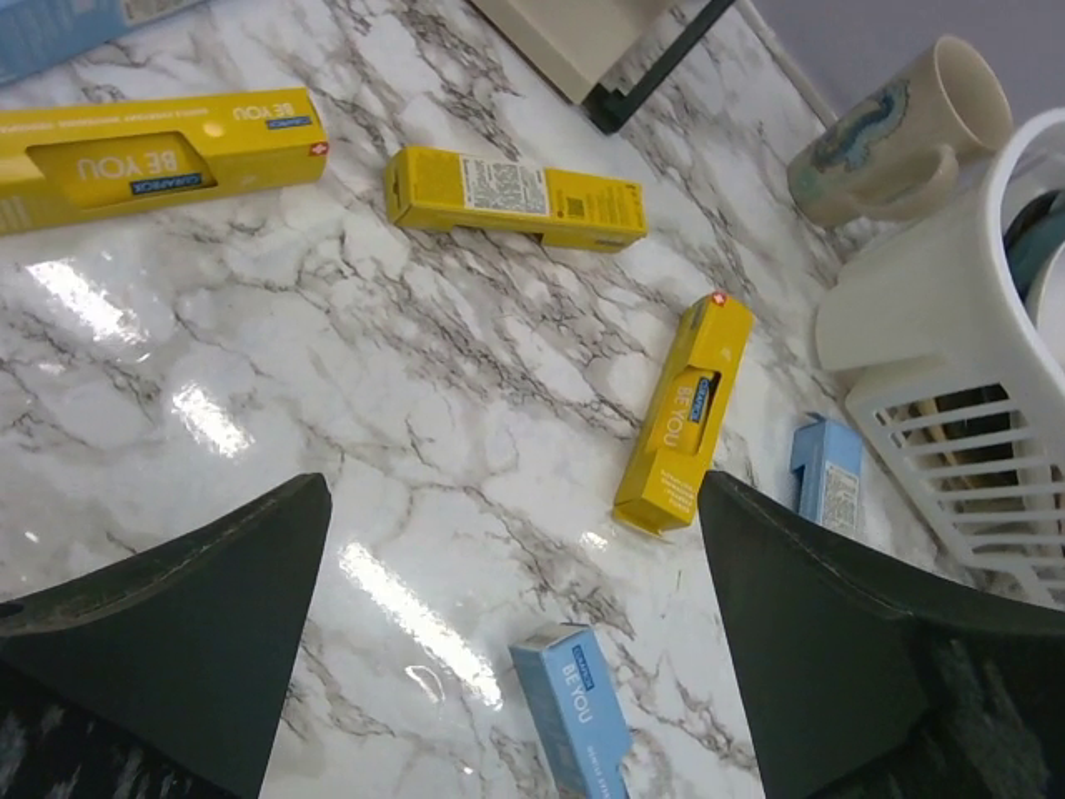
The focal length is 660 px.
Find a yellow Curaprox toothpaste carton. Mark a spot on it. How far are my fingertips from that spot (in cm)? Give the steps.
Where the fingertips would meet: at (510, 489), depth ≈ 14.9 cm
Yellow Curaprox toothpaste carton: at (438, 190), depth ≈ 36.2 cm
Ahead = object depth − fingertip depth = 36.2 − 14.9 = 21.3 cm
Right of the fingertips ≈ -4.9 cm
Down from the fingertips ≈ -13.7 cm
Distance = √(ahead² + right² + down²) = √(21.3² + (-4.9)² + (-13.7)²) = 25.8 cm
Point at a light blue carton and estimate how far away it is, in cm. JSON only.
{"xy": [559, 665], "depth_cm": 32.2}
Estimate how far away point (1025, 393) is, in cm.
39.2
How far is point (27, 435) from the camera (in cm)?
27.7
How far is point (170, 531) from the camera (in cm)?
29.3
